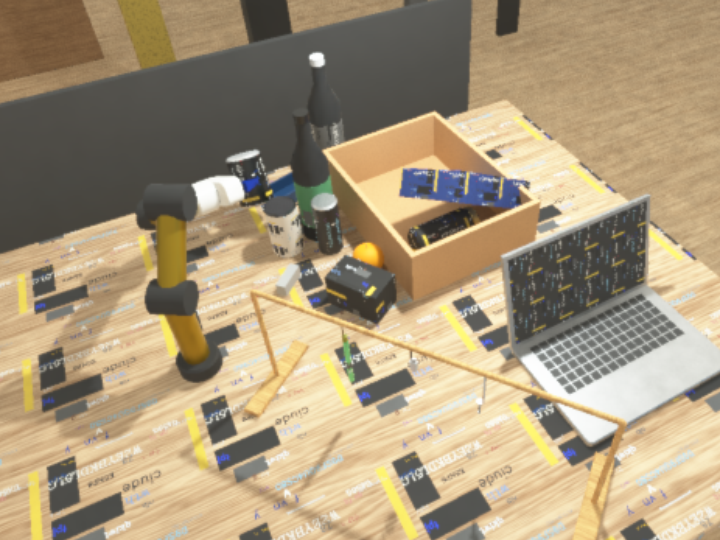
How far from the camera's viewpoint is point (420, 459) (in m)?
1.014

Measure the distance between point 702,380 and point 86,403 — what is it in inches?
41.71

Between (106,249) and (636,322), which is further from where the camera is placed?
(106,249)

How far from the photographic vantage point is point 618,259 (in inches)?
44.87

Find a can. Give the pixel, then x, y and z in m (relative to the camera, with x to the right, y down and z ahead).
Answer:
(249,171), at (-0.230, -0.207, 1.343)

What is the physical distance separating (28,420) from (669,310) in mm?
1156

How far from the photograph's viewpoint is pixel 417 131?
1.499m

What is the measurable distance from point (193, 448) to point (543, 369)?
60.0 cm

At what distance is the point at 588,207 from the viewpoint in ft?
4.564

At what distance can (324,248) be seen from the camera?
1338 mm

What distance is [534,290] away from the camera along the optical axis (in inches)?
42.78

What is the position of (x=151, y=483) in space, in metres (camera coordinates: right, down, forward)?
(-0.323, 0.331, 1.034)

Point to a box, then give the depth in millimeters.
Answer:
[461,187], 1168 millimeters

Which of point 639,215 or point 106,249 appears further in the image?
point 106,249

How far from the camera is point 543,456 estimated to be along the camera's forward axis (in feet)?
3.269

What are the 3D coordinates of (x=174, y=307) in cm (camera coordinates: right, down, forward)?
(-28.9, 5.7, 102.3)

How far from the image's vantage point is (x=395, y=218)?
1416 millimetres

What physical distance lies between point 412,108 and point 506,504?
4.174ft

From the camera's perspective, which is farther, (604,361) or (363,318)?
(363,318)

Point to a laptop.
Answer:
(602, 322)
